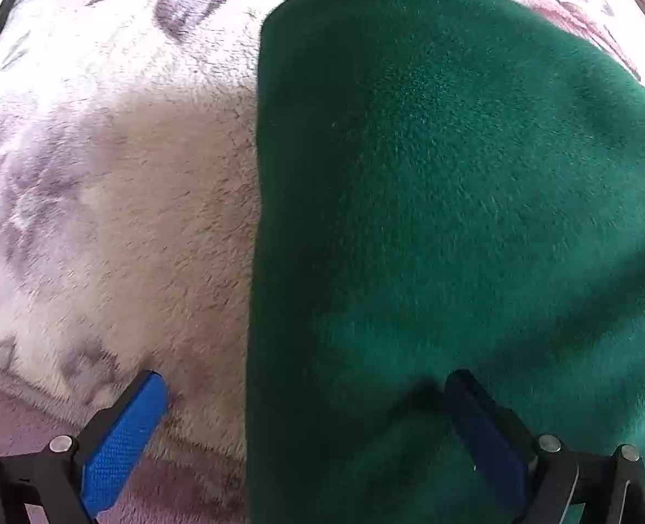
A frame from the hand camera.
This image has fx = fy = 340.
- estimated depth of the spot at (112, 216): 17.0 cm
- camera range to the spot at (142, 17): 20.3 cm
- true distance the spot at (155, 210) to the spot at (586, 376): 23.6 cm
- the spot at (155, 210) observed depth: 17.3 cm
